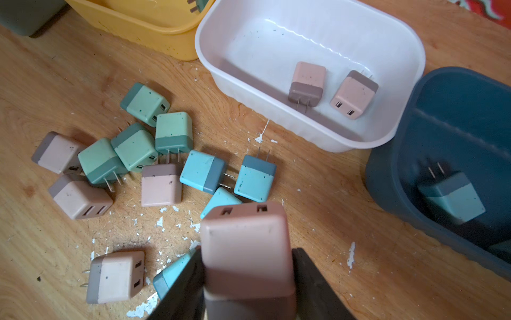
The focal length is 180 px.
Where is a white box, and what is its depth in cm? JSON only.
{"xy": [310, 35], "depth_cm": 27.6}
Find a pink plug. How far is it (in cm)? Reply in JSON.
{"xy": [243, 235], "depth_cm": 7.6}
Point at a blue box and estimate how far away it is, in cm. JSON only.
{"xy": [457, 111], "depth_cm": 22.3}
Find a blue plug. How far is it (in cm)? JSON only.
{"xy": [453, 196], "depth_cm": 19.7}
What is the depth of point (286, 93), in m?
0.26
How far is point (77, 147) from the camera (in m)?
0.23
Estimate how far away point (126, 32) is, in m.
0.25
